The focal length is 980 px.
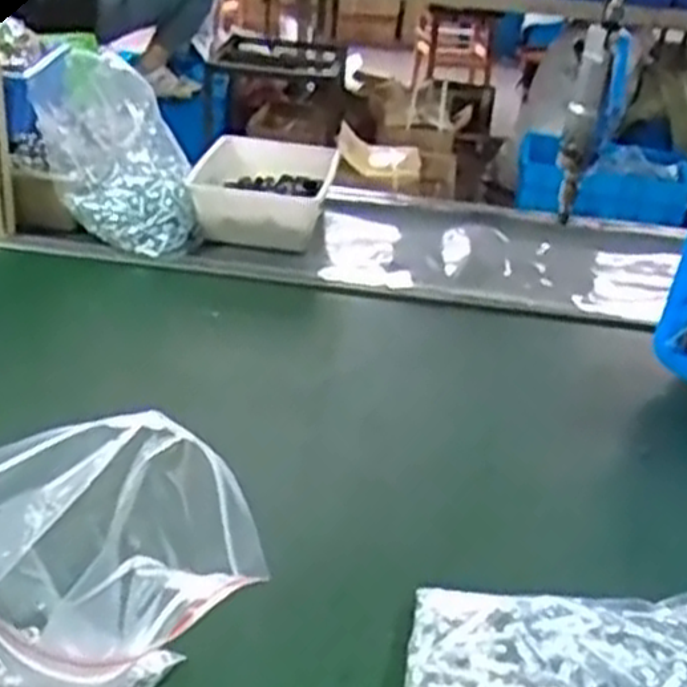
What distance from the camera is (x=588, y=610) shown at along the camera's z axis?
620mm

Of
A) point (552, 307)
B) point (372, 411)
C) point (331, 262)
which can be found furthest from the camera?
point (331, 262)

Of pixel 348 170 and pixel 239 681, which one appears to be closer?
pixel 239 681

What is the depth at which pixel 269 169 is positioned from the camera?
131.2 cm

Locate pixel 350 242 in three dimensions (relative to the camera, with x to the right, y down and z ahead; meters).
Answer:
(0.009, -0.135, 1.314)

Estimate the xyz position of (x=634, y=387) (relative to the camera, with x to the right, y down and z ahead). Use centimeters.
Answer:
(27.6, 4.2, 91.8)

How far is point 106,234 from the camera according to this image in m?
1.110

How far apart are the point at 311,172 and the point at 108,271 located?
31.7 cm

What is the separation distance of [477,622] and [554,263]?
2.224ft

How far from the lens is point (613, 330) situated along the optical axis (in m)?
1.038

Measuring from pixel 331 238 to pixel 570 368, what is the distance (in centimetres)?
47.9

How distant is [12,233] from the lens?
1.111 meters

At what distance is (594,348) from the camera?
3.243 feet

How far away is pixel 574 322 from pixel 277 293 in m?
0.326

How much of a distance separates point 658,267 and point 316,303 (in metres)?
0.418

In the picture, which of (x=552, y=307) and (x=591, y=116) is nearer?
(x=591, y=116)

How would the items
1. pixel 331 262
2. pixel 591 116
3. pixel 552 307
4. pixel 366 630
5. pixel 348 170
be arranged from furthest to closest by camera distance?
pixel 348 170 → pixel 331 262 → pixel 552 307 → pixel 591 116 → pixel 366 630

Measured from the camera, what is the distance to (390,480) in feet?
2.690

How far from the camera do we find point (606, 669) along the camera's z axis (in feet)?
1.876

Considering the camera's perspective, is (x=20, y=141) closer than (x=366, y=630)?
No

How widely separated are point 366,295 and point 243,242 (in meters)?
0.170

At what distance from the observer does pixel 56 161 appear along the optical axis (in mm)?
1117

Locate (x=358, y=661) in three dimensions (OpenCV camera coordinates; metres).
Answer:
(0.009, 0.196, 0.611)
